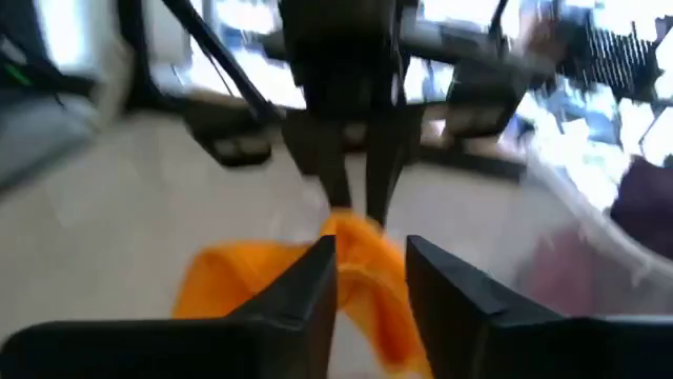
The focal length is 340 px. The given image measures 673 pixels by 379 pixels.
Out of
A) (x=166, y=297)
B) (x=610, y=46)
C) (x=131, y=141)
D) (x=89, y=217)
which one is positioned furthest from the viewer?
(x=610, y=46)

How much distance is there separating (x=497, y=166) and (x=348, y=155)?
49.3cm

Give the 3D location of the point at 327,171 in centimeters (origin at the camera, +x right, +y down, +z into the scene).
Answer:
(-0.8, -1.1, 18.8)

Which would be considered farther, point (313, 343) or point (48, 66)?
point (48, 66)

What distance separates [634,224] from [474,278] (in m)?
0.265

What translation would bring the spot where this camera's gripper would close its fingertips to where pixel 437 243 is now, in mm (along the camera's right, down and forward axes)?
(104, 44, 303)

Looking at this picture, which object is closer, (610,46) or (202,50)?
(202,50)

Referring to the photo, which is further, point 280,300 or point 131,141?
point 131,141

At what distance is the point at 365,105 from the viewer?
19.0cm

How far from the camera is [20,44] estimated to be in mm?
516

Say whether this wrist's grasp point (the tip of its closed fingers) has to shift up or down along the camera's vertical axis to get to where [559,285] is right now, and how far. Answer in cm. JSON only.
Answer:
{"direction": "down", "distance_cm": 5.4}

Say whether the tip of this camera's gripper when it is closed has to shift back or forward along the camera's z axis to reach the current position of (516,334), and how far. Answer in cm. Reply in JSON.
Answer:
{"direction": "back", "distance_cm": 5.8}

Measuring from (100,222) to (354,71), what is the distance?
0.301m

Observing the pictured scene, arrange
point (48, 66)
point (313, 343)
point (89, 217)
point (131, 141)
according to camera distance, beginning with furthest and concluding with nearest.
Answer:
1. point (48, 66)
2. point (131, 141)
3. point (89, 217)
4. point (313, 343)

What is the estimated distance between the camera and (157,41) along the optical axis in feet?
1.593

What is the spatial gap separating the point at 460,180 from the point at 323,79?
0.431 metres

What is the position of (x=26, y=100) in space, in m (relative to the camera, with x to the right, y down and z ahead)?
(-0.476, -0.137, 0.513)

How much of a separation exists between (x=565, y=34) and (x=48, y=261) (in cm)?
226.6

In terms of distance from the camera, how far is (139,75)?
0.496 metres

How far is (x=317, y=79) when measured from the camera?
0.621ft

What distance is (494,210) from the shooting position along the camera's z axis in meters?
0.506

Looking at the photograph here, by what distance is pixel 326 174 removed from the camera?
188 millimetres

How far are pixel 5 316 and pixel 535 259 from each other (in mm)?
414

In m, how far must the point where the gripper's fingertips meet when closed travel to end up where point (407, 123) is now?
0.101

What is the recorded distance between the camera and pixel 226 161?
0.229 m

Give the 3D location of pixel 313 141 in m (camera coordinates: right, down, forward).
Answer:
(-0.016, -0.027, 0.189)

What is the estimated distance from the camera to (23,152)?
406 mm
